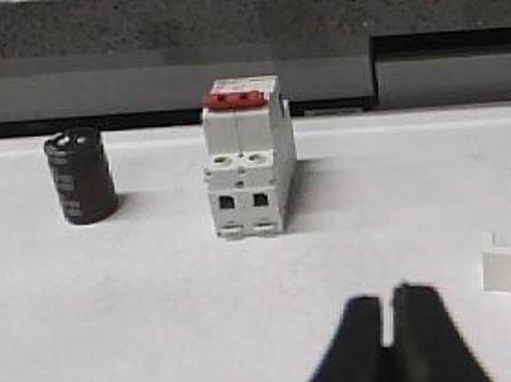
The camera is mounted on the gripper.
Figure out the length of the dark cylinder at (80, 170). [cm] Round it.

I'd put the dark cylinder at (80, 170) at 5 centimeters.

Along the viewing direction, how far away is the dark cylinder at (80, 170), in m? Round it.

Depth: 0.49 meters.

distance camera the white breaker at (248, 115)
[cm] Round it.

About 46 centimeters.

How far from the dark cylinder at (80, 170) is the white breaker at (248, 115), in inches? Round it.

4 inches

